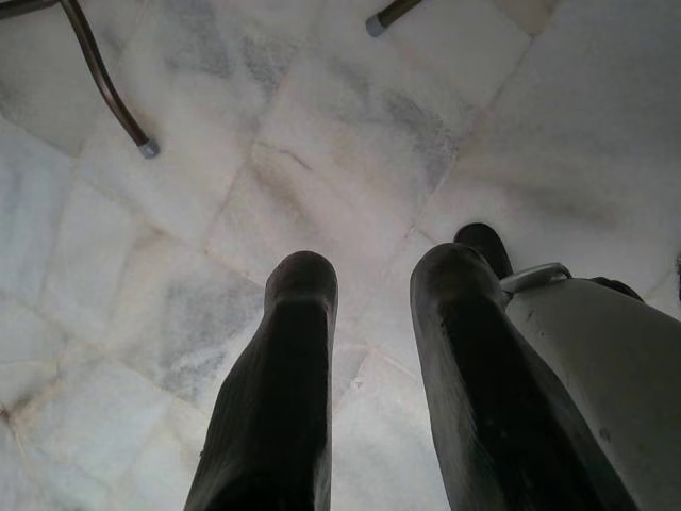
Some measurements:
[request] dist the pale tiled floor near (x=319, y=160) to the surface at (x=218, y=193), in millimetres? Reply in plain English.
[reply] The vector from the pale tiled floor near (x=319, y=160) to the surface at (x=218, y=193) has a length of 162 mm.
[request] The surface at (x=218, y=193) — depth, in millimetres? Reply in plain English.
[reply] From where the picture was taken, the surface at (x=218, y=193) is about 648 mm away.
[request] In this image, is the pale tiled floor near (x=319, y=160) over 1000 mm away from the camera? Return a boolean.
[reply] False
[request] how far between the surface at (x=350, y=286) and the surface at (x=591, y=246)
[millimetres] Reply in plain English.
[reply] The estimated distance from the surface at (x=591, y=246) to the surface at (x=350, y=286) is 323 mm.
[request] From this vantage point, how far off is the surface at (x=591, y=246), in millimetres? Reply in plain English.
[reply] The z-distance from the camera to the surface at (x=591, y=246) is 564 mm.
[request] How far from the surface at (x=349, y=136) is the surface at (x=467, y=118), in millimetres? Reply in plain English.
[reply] The distance of the surface at (x=467, y=118) from the surface at (x=349, y=136) is about 159 mm.
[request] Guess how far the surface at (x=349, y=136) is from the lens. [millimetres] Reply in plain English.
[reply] The surface at (x=349, y=136) is at a depth of 604 mm.
